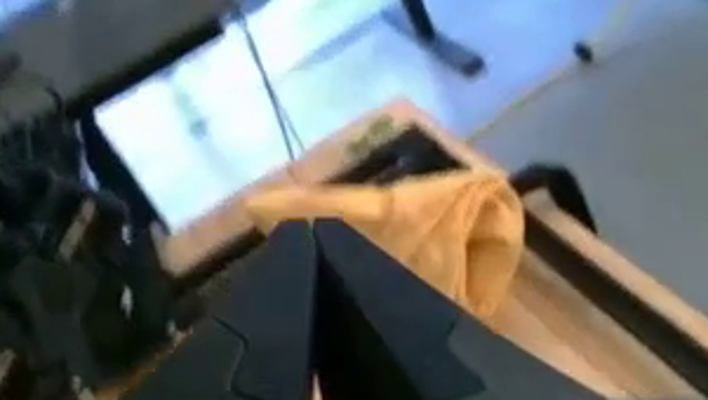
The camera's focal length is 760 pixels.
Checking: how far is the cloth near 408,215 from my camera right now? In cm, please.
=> 60.4 cm
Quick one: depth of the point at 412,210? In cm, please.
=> 60.3 cm
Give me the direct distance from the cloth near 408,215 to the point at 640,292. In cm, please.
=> 17.2 cm
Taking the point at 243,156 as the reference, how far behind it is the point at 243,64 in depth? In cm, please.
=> 66.5 cm
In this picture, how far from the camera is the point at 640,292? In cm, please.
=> 58.9 cm
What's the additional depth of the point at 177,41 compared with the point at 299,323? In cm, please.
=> 101.5 cm
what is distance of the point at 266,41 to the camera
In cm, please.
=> 364.2 cm
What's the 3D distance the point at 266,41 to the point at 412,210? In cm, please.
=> 317.2 cm
